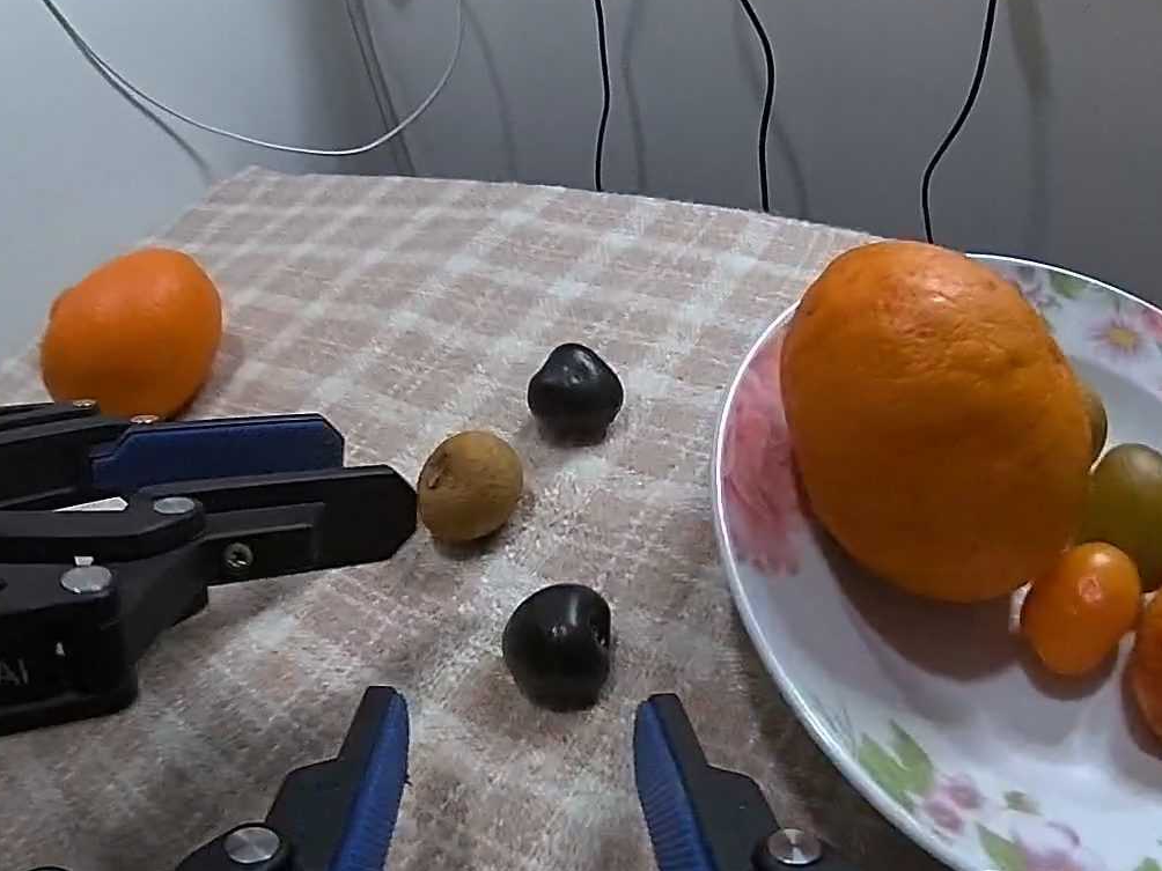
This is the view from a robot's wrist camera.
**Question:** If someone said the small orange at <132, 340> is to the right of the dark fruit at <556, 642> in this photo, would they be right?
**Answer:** no

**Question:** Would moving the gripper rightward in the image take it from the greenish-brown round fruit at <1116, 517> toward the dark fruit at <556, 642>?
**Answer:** no

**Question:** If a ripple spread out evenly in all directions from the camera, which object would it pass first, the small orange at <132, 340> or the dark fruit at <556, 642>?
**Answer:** the dark fruit

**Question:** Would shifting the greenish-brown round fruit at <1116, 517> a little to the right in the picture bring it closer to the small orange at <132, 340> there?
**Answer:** no

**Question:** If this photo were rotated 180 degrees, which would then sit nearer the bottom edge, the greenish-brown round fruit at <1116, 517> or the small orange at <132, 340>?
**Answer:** the small orange

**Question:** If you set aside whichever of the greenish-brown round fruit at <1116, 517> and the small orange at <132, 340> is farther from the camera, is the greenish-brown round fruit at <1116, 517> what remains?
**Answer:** yes

